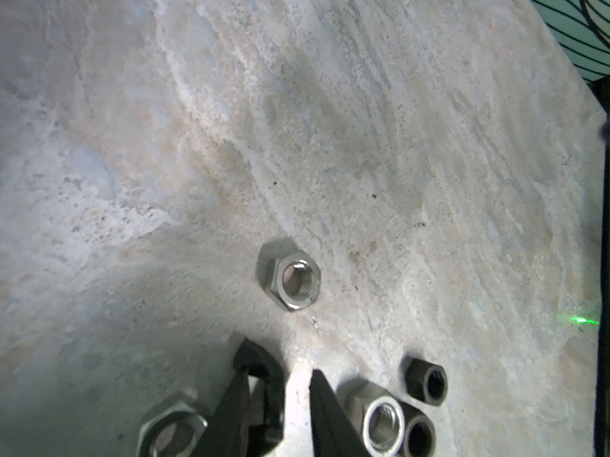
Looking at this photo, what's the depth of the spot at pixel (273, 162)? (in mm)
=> 119 mm
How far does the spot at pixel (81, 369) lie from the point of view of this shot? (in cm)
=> 7.3 cm
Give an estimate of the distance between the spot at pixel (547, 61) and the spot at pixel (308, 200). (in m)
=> 0.331 m
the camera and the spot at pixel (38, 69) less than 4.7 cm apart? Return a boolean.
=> false
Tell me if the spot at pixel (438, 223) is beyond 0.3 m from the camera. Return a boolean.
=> false
